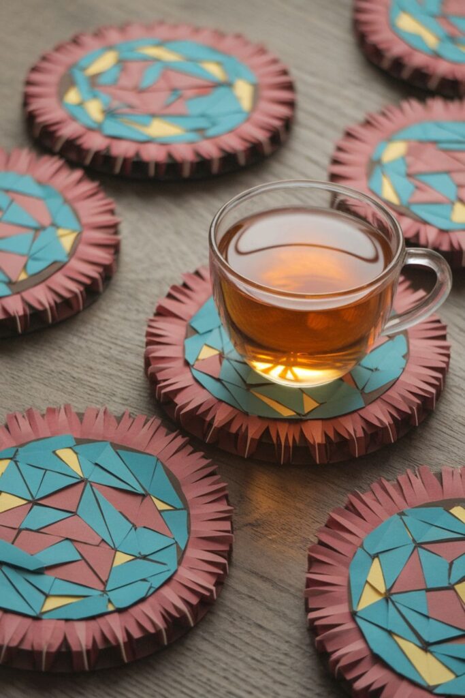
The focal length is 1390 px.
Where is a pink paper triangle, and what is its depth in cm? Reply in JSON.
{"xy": [410, 575], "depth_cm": 52.4}
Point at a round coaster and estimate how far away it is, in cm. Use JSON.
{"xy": [287, 410], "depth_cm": 58.0}
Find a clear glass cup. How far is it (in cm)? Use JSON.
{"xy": [303, 316], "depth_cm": 54.8}
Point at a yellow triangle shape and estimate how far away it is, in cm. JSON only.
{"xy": [425, 662], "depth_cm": 50.1}
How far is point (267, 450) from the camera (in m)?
0.581
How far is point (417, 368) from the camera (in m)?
0.601
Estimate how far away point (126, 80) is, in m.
0.737
